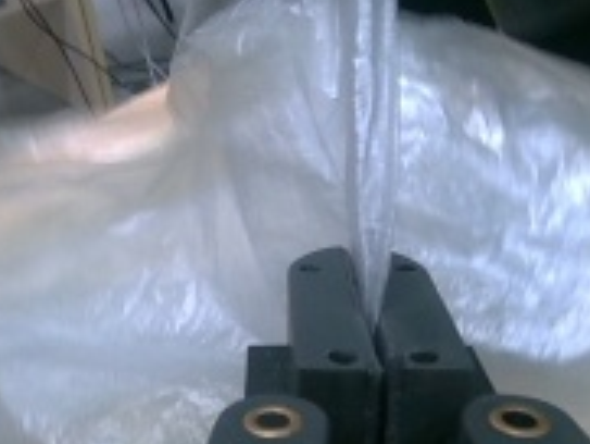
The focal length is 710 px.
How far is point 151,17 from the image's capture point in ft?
6.781

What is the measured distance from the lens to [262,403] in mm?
75

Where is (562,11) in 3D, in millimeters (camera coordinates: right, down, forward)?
(92, -72, 251)

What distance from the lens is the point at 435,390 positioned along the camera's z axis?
8.0 centimetres

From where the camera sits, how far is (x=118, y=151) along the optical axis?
50.8 cm

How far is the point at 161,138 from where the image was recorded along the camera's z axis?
1.700 ft

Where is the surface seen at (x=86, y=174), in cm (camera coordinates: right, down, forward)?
(-14.3, -3.2, 48.4)

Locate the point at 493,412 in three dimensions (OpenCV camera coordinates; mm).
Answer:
(21, 20, 73)

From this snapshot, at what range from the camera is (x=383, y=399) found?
82 mm

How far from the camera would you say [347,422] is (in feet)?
0.263

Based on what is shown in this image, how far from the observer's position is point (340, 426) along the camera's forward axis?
8.0 centimetres

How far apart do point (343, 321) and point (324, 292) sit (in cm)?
1.1

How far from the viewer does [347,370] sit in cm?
8.0
